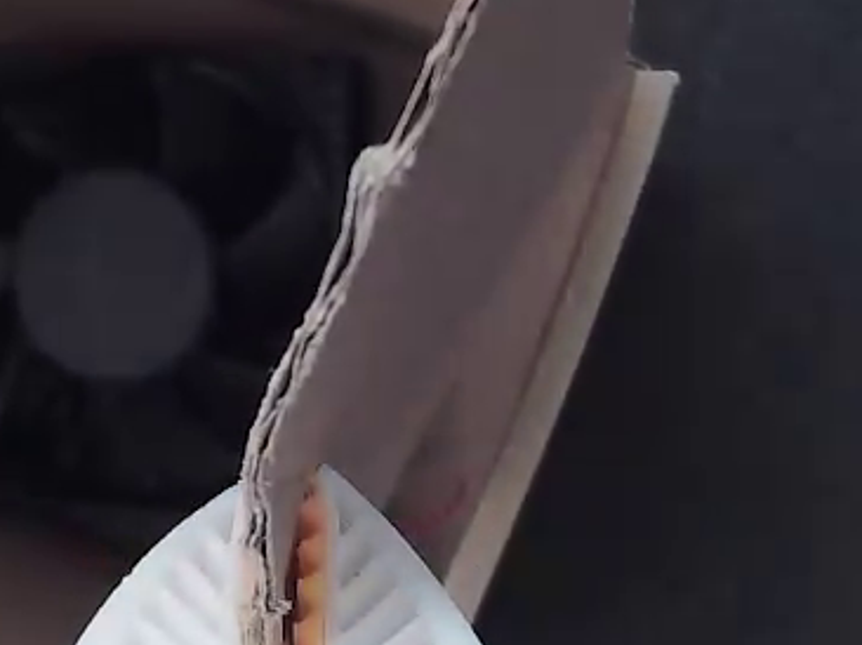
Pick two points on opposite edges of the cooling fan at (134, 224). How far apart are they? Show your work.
True span: about 9.0 cm
Edge pixels: (131, 507), (136, 50)
Span in pixels = sqrt((136 - 131)^2 + (507 - 50)^2) = 457 px
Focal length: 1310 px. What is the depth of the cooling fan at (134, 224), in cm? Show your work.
Depth = focal length * true span / span in pixels = 1310 * 9.0 / 457 = 25.8 cm
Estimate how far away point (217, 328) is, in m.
0.249
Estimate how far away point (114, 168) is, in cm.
25.0
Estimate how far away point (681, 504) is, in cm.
25.9
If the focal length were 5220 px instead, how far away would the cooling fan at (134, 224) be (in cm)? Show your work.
Depth = focal length * true span / span in pixels = 5220 * 9.0 / 457 = 102.8 cm
